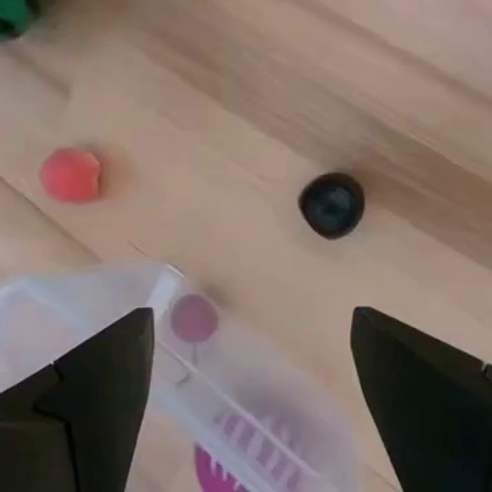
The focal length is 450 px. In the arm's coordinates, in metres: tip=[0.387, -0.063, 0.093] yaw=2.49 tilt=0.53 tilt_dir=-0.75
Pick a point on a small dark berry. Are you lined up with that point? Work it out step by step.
Small dark berry: pixel (331, 205)
Going straight down, the gripper lands at: (360, 233)
Gap right in the image ≈ -0.009 m
Gap up in the image ≈ 0.015 m
Image right, in the arm's axes = (cos(yaw), sin(yaw)) = (cos(2.49), sin(2.49)) = (-0.795, 0.606)
Image up, in the arm's axes = (-sin(yaw), cos(yaw)) = (-0.606, -0.795)
Move = gap right × image right + gap up × image up = -0.009 × (-0.795, 0.606) + 0.015 × (-0.606, -0.795) = (-0.002, -0.017) m
New position = tip + move = (0.387, -0.063) + (-0.002, -0.017) = (0.385, -0.080) m
Length of the move = √((-0.002)² + (-0.017)²) = 0.017 m
Lined up (within 0.02 m)? 0.017 < 0.02, so yes
